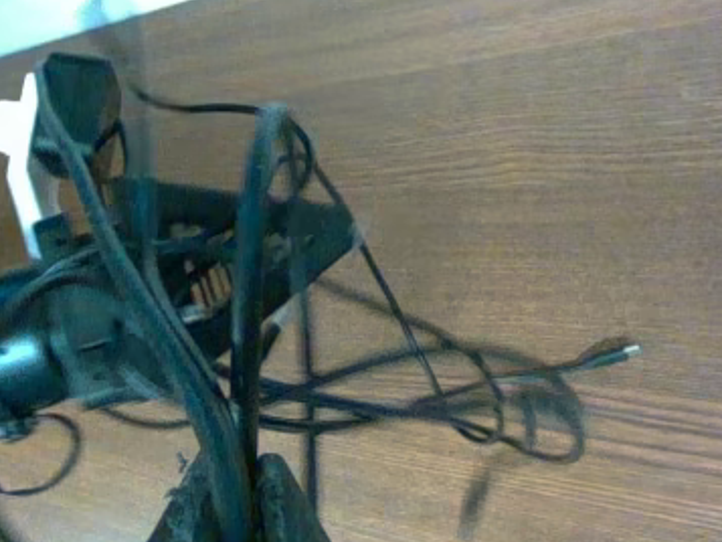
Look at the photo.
The difference in camera distance, point (304, 81) minus point (326, 336), is 0.098 metres.
The estimated distance from point (466, 229) to point (326, 336) is 0.120 metres.
The camera is separated from point (318, 383) by 0.459 metres.
Measured from the camera, point (466, 229) is 0.456 metres away.
The front-to-back separation from point (678, 419) back to point (389, 304) is 0.088 metres.
Measured in 3D, the distance from point (678, 419) to point (304, 81) is 0.375 metres.
